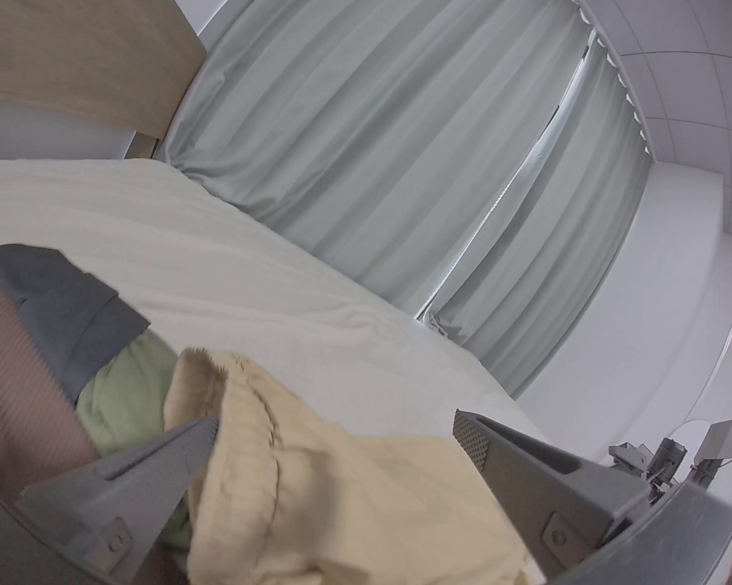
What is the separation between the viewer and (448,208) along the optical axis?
45.00 inches

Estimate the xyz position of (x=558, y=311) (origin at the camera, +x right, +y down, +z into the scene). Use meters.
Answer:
(1.392, 0.136, 1.605)

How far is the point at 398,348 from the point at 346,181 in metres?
0.70

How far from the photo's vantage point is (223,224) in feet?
1.98

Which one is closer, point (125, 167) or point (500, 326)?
point (125, 167)

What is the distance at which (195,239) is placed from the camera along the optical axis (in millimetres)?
411

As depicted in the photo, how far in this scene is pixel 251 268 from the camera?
1.574ft

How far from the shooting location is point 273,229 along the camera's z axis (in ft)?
3.21

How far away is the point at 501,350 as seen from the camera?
5.339 feet

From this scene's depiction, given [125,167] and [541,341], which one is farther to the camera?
[541,341]

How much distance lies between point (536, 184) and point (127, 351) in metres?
1.68

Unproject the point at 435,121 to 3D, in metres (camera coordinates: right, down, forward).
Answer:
(0.317, -0.736, 0.960)

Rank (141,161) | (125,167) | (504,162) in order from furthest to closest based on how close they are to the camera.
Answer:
(504,162) → (141,161) → (125,167)

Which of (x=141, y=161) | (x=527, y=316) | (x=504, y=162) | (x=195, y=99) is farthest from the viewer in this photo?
(x=527, y=316)

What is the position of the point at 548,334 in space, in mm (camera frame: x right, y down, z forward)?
(1380, 310, 1690)

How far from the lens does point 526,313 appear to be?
1.58 metres

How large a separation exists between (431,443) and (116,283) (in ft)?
1.45

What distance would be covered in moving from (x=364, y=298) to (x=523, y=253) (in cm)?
101.7

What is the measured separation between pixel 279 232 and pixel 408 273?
64.0cm

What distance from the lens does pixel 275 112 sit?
78.5 cm

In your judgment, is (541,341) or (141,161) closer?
(141,161)

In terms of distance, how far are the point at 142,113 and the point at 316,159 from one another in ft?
2.12

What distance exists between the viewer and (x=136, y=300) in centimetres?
19.4
